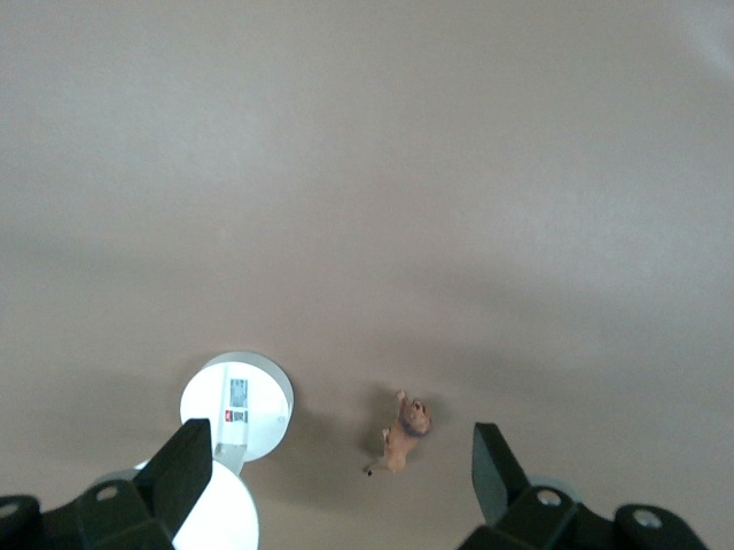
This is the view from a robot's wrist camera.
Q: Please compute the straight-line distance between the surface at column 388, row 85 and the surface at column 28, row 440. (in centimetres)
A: In the real scene, the surface at column 388, row 85 and the surface at column 28, row 440 are separated by 57.7 centimetres, point to point.
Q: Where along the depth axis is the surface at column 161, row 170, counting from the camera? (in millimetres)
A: Seen from the camera, the surface at column 161, row 170 lies at a depth of 471 millimetres.
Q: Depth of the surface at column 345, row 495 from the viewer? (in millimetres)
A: The depth of the surface at column 345, row 495 is 544 millimetres.
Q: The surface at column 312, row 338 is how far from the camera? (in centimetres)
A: The estimated depth of the surface at column 312, row 338 from the camera is 50.8 centimetres.
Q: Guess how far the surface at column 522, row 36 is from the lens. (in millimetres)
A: From where the picture was taken, the surface at column 522, row 36 is about 462 millimetres away.
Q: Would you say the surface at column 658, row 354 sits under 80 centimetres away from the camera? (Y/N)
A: Y
